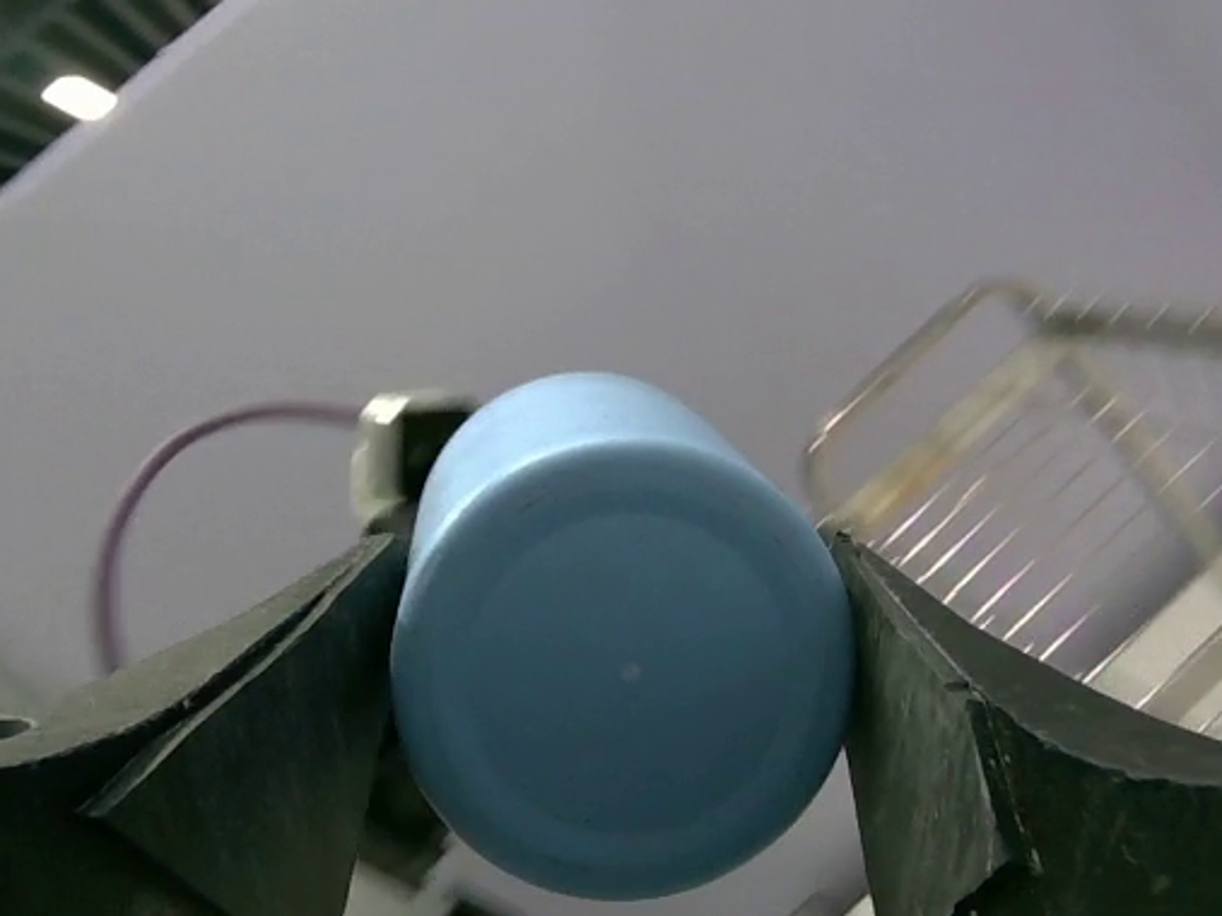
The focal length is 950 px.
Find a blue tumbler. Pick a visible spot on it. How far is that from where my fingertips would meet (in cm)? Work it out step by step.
Where the fingertips would meet: at (614, 564), depth ≈ 14.9 cm
Blue tumbler: at (625, 642), depth ≈ 11.4 cm
Forward = object depth - fingertip depth = 11.4 - 14.9 = -3.5 cm
Right of the fingertips ≈ 0.3 cm
Down from the fingertips ≈ 0.5 cm
Distance = √(forward² + right² + down²) = √((-3.5)² + 0.3² + 0.5²) = 3.5 cm
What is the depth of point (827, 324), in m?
0.79
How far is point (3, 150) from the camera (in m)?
3.61
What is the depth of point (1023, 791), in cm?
6.9
